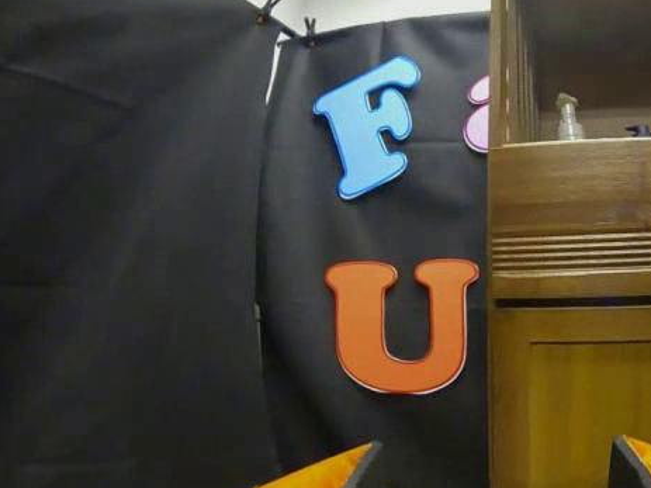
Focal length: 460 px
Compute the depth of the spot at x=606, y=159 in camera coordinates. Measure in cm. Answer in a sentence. The spot at x=606, y=159 sits about 30.3 cm away.
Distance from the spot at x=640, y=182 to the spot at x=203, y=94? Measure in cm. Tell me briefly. approx 81.2 cm
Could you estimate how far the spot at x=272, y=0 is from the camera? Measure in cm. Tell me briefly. Estimated at 95.7 cm.
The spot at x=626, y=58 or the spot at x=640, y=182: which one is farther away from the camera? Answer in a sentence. I'd go with the spot at x=626, y=58.
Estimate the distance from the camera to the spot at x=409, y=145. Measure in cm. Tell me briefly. 92.2 cm or so.
